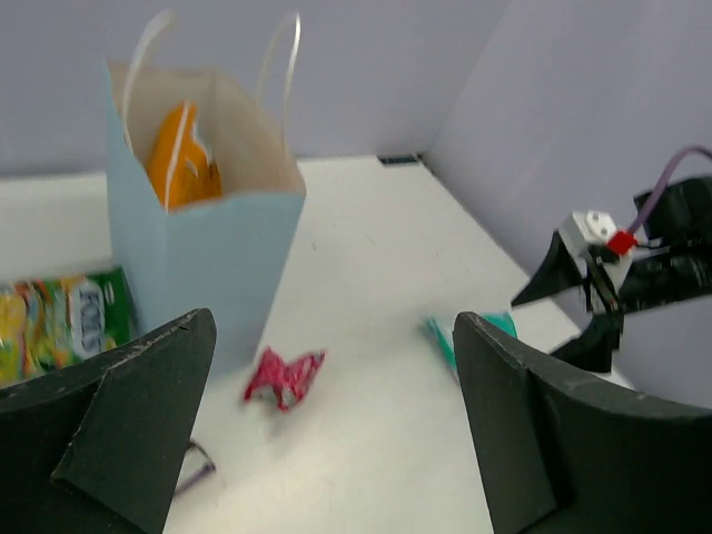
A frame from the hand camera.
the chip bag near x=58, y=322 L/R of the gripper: left
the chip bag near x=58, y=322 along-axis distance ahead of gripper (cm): 16.2
